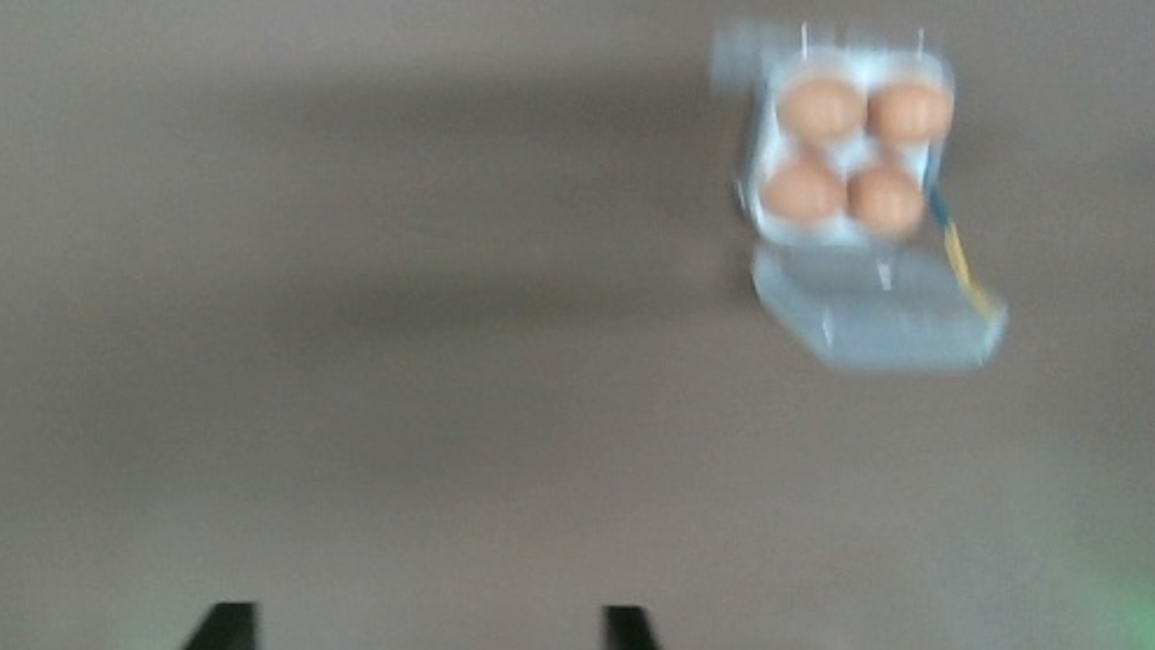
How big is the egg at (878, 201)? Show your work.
True size ≈ 3.9 cm
Endpoints: (849, 201), (924, 201)
Apparent size = 924 - 849 = 75 px
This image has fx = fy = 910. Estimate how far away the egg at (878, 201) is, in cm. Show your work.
Depth = focal length · true size / apparent size = 910 · 3.9 / 75 = 47.3 cm
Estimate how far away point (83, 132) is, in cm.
46.3
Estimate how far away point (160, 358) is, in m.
0.524
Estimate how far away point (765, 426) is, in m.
0.598
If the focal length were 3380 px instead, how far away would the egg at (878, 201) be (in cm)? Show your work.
Depth = focal length · true size / apparent size = 3380 · 3.9 / 75 = 175.8 cm
